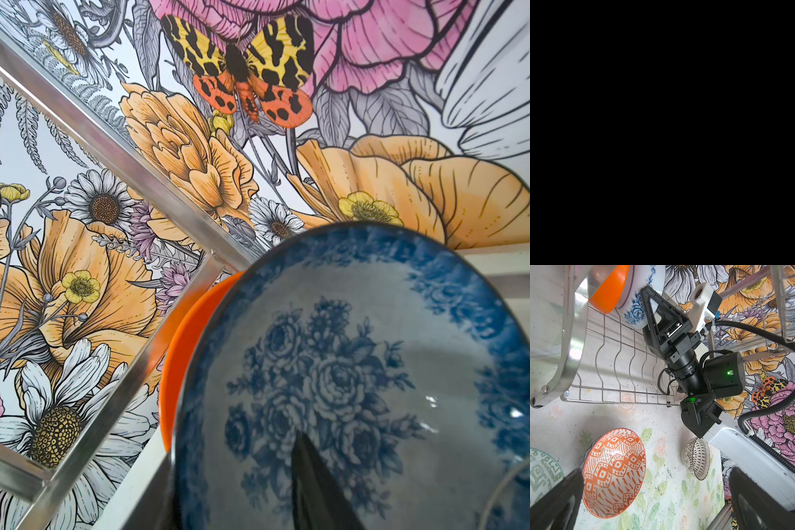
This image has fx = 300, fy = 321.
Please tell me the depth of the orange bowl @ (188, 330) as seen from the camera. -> Close to 13.3 centimeters.
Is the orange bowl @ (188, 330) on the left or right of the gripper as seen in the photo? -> That's left.
